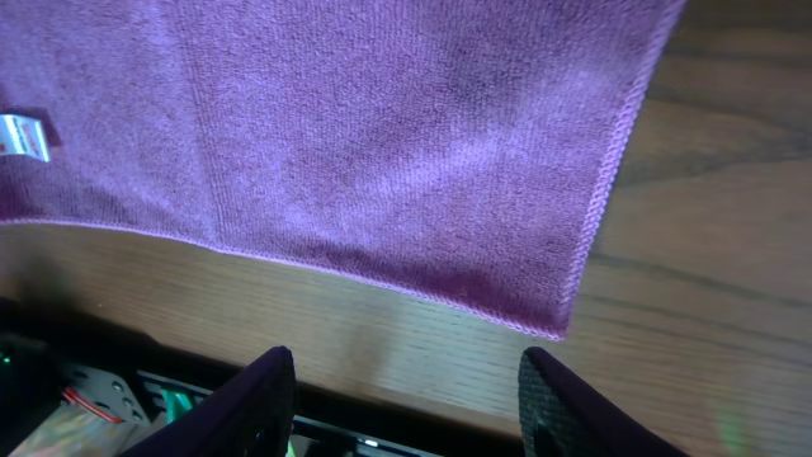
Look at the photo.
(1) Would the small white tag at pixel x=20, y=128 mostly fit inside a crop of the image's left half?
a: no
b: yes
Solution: b: yes
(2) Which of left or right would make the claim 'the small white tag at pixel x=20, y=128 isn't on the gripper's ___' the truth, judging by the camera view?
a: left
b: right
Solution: b: right
